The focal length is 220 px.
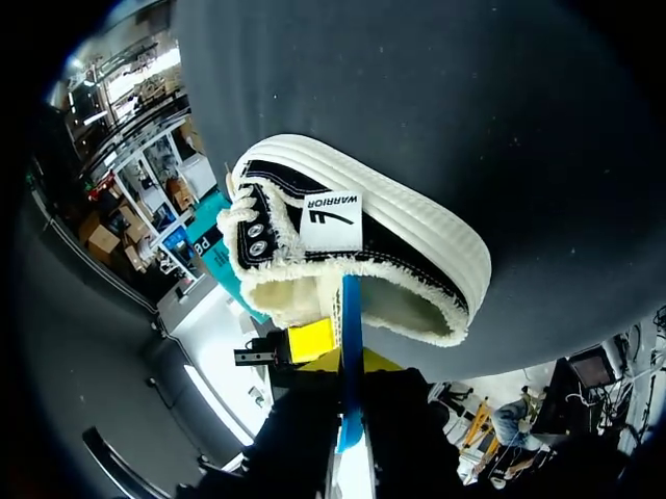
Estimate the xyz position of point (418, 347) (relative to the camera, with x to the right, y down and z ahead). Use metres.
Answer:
(0.097, 0.113, 0.273)

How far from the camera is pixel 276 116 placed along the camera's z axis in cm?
15.9

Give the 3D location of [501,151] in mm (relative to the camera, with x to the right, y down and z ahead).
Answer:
(69, -51, 70)

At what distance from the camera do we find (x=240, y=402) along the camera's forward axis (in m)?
2.402

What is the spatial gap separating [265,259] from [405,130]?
0.101 metres

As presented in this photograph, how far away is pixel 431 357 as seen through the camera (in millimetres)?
264

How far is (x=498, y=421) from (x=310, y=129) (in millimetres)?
2097

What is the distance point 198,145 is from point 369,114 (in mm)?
1771

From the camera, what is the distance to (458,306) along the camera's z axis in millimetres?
96

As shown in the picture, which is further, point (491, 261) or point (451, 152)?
point (491, 261)

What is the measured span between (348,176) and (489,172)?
81 mm

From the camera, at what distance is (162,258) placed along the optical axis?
2303 mm

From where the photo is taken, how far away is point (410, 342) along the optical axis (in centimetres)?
28.0

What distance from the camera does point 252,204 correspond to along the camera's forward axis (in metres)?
0.147

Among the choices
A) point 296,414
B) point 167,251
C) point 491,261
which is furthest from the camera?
point 167,251

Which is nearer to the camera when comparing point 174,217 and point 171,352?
point 174,217

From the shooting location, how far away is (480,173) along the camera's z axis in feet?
0.281
